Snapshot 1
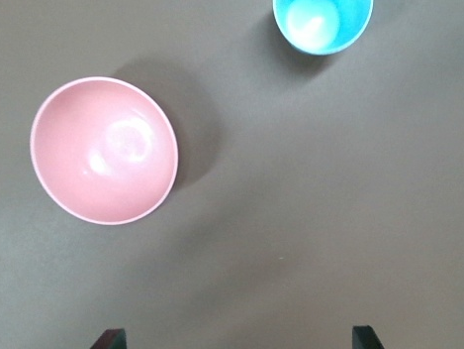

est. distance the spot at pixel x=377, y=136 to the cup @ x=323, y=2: 13.8 centimeters
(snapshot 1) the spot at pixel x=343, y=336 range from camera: 42.5 centimeters
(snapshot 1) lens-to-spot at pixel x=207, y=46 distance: 38.2 centimeters
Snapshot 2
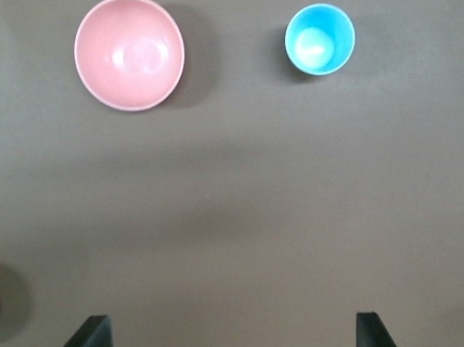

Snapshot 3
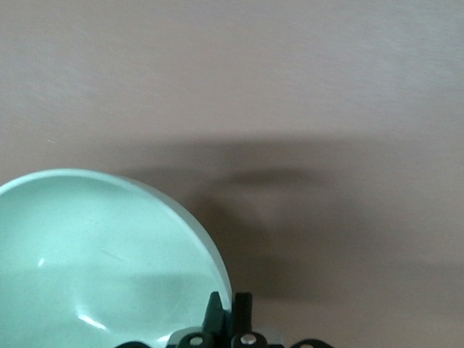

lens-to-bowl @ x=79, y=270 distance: 19.0 centimeters
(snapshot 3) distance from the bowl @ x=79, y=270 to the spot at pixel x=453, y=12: 23.7 centimeters
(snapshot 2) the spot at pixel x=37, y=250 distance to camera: 62.5 centimeters
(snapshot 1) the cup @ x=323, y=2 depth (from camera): 35.7 centimeters
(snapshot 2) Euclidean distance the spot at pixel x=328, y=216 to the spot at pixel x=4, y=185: 46.0 centimeters
